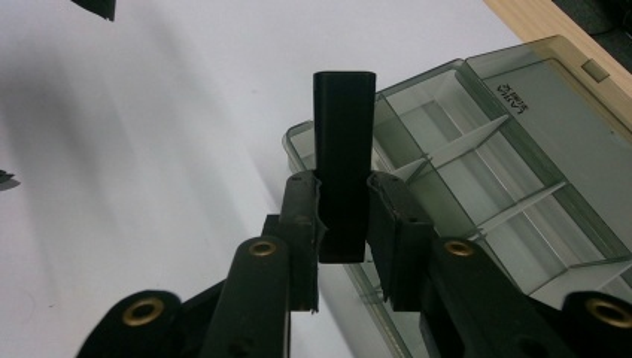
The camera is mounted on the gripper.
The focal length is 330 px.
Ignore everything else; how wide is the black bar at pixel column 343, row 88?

0.6 in

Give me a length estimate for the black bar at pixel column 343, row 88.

2.2 in

